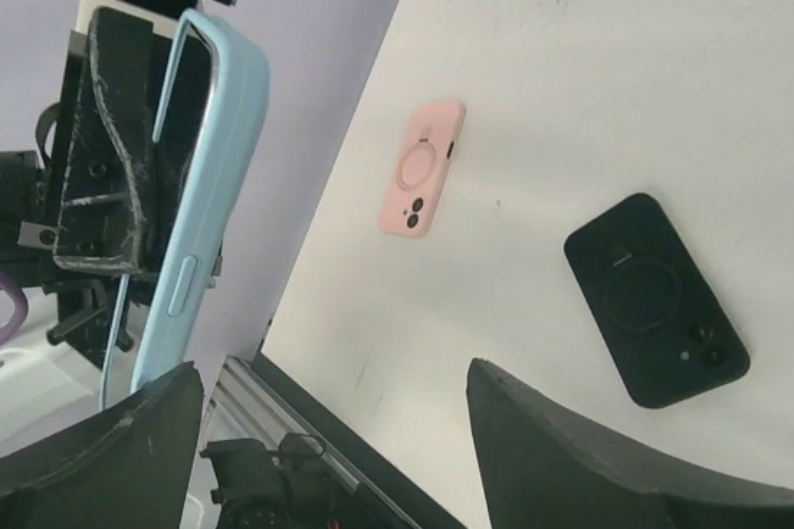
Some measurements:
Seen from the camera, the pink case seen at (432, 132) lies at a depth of 0.606 m.
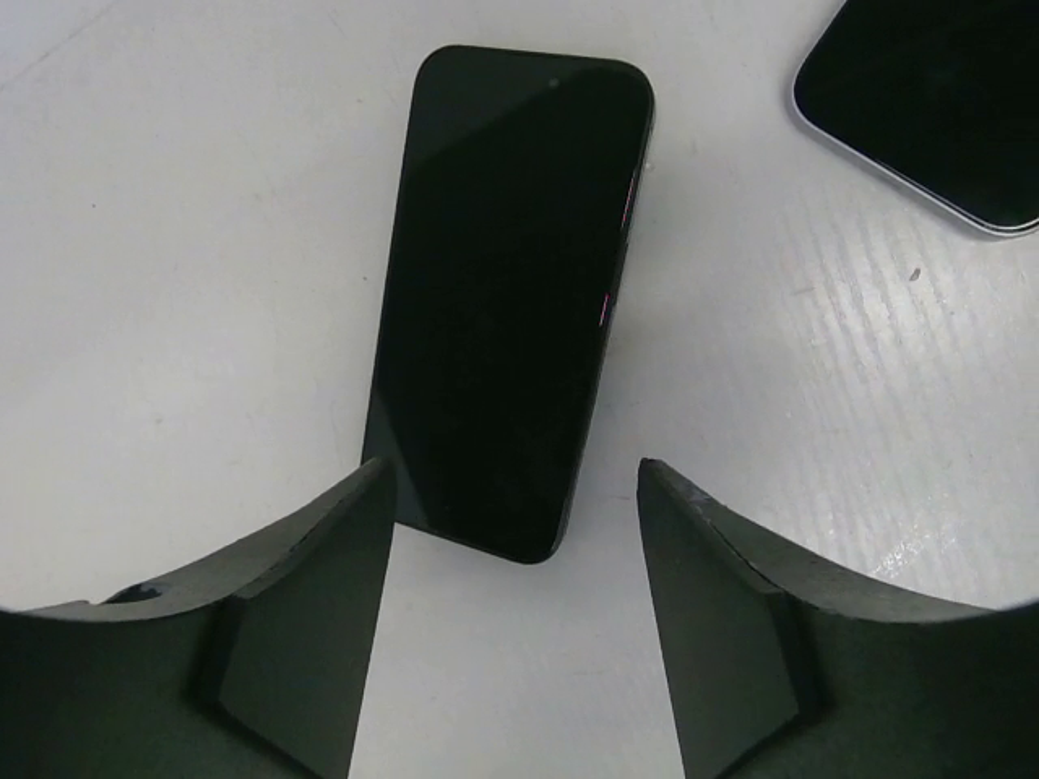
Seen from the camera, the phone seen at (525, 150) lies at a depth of 0.180 m.
